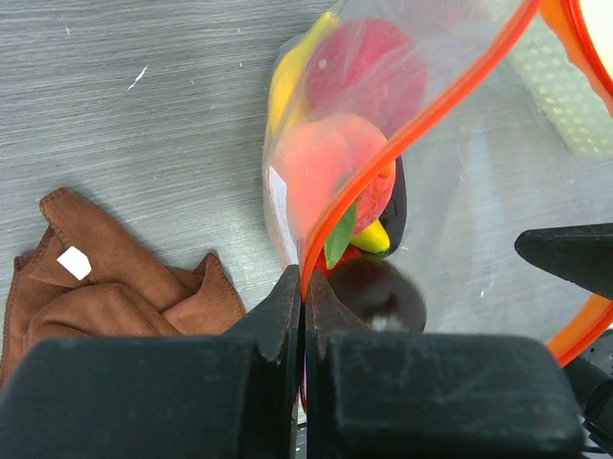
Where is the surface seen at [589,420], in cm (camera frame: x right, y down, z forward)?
(31.1, 20.8, 40.9)

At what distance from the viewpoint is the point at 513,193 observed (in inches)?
16.63

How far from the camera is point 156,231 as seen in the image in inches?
13.02

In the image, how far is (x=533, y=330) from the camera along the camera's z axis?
48.1cm

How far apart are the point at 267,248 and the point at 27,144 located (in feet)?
0.694

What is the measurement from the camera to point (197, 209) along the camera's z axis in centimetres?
33.6

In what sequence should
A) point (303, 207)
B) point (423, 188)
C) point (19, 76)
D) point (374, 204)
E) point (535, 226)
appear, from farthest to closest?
point (535, 226) → point (423, 188) → point (19, 76) → point (374, 204) → point (303, 207)

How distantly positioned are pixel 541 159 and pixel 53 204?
484 millimetres

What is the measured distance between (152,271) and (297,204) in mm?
195

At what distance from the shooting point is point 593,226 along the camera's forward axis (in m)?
0.133

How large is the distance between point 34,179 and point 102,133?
2.56 inches

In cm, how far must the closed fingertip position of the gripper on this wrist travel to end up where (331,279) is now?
7.6

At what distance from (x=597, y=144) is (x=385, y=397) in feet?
1.482

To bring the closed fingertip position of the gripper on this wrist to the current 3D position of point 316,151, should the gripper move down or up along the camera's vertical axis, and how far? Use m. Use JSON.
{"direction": "up", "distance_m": 0.055}

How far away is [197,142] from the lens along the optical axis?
1.058 ft

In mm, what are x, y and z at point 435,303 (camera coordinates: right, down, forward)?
(147, 83, 429)

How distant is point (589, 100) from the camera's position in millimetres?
328

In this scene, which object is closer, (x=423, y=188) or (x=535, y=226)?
(x=423, y=188)

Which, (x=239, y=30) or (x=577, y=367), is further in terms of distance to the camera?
(x=577, y=367)

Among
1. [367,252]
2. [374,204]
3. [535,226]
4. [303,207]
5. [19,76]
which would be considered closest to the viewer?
[303,207]

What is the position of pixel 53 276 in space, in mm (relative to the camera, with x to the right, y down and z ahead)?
(-200, 36, 293)

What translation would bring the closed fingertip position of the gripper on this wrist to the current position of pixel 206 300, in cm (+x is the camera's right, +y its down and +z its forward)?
(-8.4, 4.3, 17.3)

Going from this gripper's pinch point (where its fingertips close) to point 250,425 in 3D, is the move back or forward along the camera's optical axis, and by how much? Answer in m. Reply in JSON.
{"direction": "back", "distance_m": 0.109}

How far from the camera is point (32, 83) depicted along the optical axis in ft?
0.924

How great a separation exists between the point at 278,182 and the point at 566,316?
1.609ft

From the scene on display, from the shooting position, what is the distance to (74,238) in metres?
0.295

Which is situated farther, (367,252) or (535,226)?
(535,226)
